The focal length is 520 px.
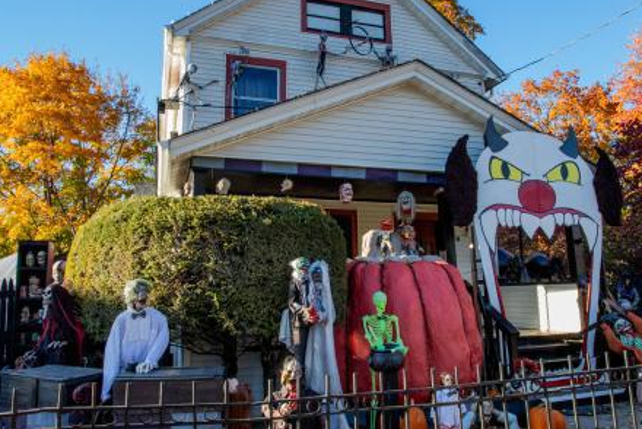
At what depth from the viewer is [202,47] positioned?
12309mm

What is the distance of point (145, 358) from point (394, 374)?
2.89 metres

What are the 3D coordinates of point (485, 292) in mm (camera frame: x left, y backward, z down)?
(-2612, -8297, 1258)

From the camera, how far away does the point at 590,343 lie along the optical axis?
27.4ft

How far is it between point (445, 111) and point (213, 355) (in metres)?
6.16

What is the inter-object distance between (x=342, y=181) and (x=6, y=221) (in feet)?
52.0

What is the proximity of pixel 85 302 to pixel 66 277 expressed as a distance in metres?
0.84

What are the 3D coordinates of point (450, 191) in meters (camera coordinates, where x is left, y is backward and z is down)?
(-2.09, -8.52, -0.35)

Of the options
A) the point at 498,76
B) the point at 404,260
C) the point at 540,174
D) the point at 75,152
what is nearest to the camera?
the point at 404,260

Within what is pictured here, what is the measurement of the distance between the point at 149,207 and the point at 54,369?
223cm

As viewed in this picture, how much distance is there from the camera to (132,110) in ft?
72.3

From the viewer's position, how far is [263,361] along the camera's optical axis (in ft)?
23.5

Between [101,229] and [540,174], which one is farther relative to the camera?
[540,174]

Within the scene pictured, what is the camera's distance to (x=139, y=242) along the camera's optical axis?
21.0 feet

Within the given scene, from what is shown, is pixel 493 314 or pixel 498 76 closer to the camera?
pixel 493 314

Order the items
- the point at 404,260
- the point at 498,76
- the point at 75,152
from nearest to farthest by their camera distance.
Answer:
the point at 404,260 < the point at 498,76 < the point at 75,152

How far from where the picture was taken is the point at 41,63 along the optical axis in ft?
65.8

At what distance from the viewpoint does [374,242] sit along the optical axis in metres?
7.84

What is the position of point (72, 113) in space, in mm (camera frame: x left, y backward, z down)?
(9696, -19932, -3930)

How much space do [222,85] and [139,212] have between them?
6405mm

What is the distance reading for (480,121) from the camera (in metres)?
10.2

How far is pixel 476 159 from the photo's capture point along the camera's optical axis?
9.80 m

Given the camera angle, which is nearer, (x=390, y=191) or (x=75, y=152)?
(x=390, y=191)
